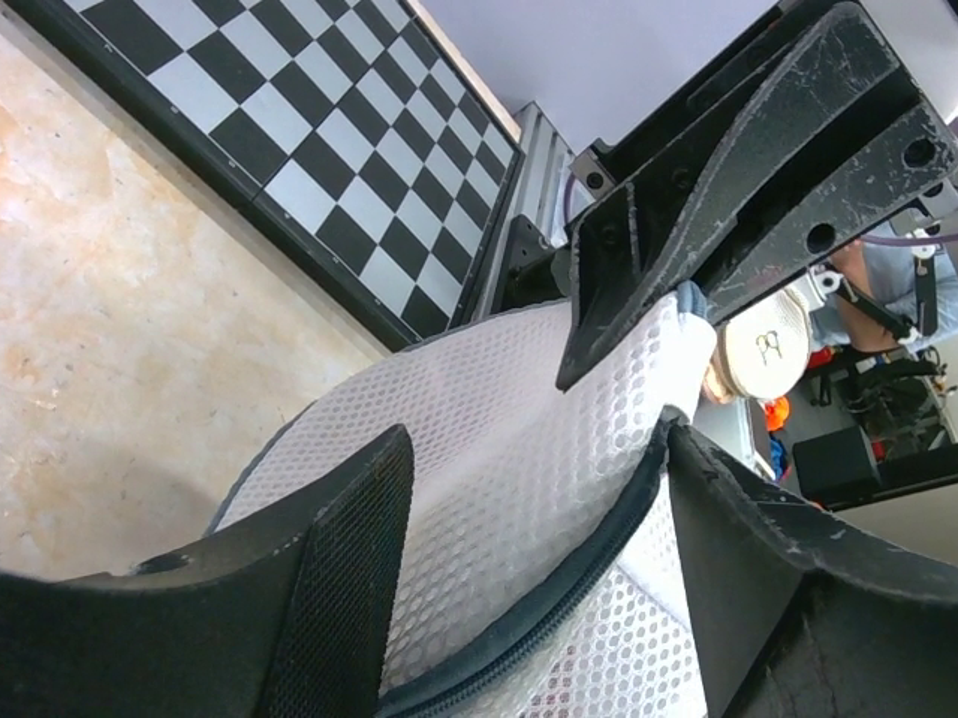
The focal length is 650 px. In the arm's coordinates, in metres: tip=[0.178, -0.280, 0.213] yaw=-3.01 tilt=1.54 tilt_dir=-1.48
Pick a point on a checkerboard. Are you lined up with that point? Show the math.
Checkerboard: pixel (318, 86)
Spot straight below the gripper: (517, 453)
Offset right in the picture ≈ -0.022 m
Offset up in the picture ≈ 0.322 m
Picture right, in the arm's axes = (cos(yaw), sin(yaw)) = (cos(-3.01), sin(-3.01)) = (-0.991, -0.131)
Picture up, in the arm's axes = (-sin(yaw), cos(yaw)) = (0.131, -0.991)
Move = offset right × picture right + offset up × picture up = -0.022 × (-0.991, -0.131) + 0.322 × (0.131, -0.991) = (0.064, -0.316) m
Goal = tip + move = (0.178, -0.280) + (0.064, -0.316) = (0.242, -0.596) m
Length of the move = √(0.064² + (-0.316)²) = 0.322 m
Lined up (within 0.02 m)? 0.322 ≥ 0.02, so no
